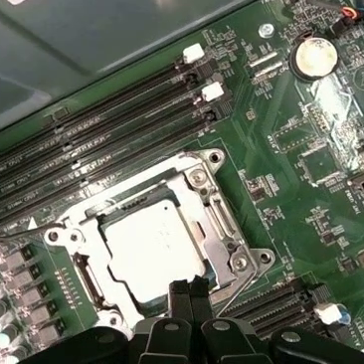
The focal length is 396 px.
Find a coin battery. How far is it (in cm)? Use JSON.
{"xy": [313, 57], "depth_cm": 19.3}
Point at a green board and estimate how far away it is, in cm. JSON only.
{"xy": [319, 145], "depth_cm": 19.6}
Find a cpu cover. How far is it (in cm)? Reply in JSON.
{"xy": [226, 227], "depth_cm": 19.2}
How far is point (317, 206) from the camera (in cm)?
19.5
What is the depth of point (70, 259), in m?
0.205
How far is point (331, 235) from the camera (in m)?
0.193
